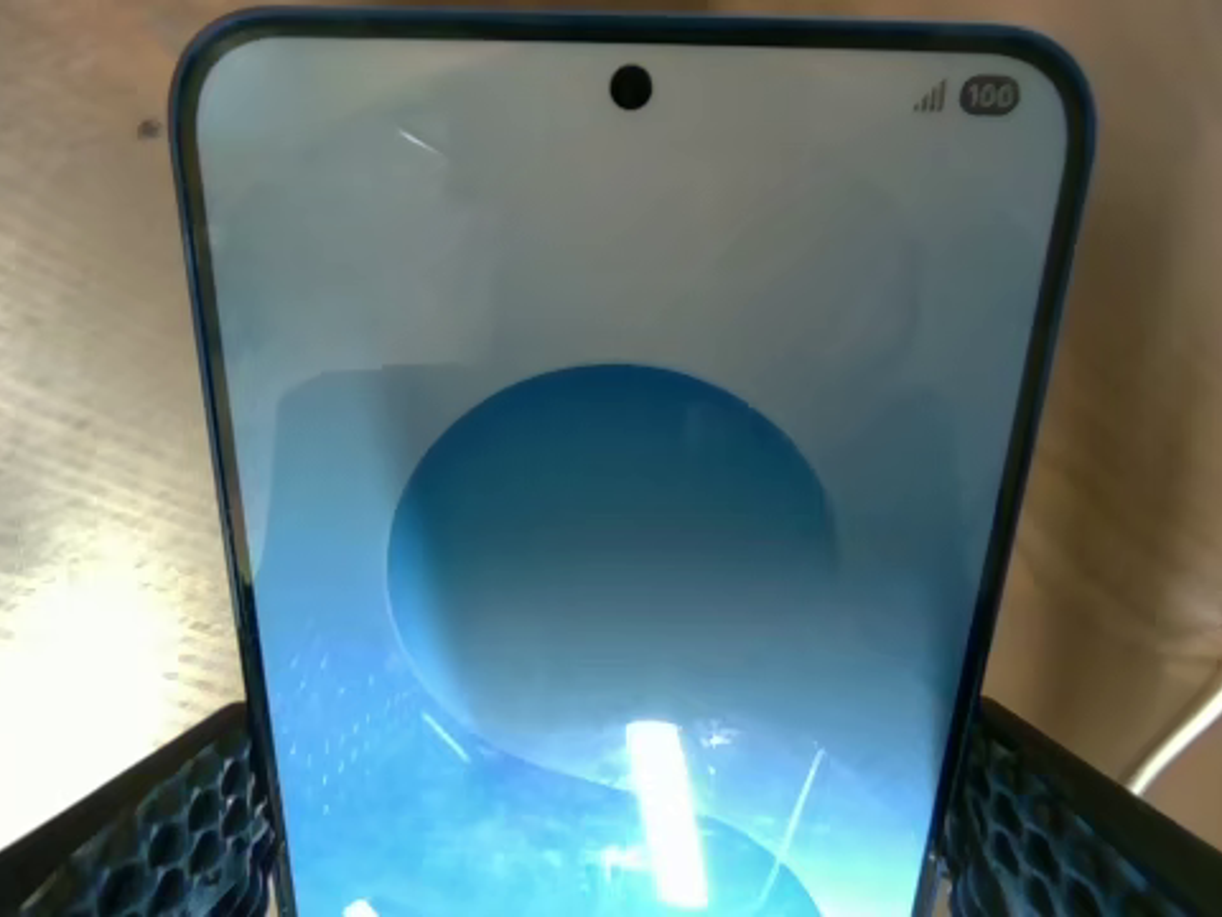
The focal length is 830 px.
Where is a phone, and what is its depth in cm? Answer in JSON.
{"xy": [627, 266], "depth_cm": 7.2}
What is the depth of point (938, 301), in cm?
7.2
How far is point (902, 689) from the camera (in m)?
0.09
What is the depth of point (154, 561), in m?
0.22
